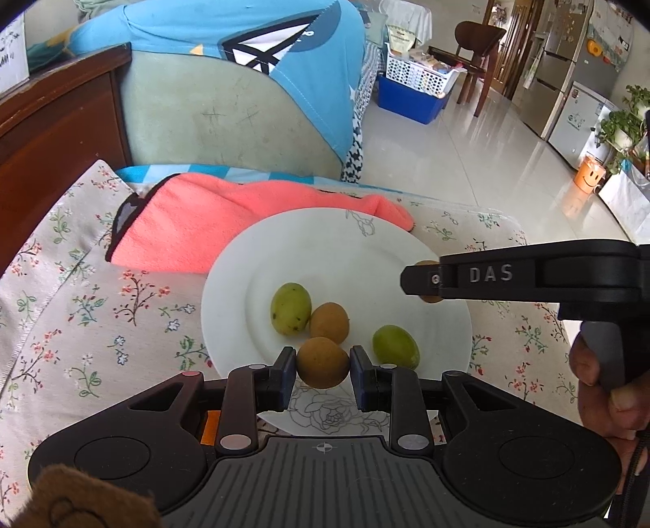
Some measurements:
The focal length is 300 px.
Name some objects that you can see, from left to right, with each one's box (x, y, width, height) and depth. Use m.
- pink cloth: [106, 173, 308, 100], 0.244 m
- white plate: [201, 208, 271, 227], 0.262 m
- green fruit: [270, 283, 42, 52], 0.195 m
- green fruit: [373, 325, 47, 44], 0.190 m
- blue plastic bin: [378, 76, 71, 48], 1.473 m
- white plastic basket: [386, 49, 75, 47], 1.319 m

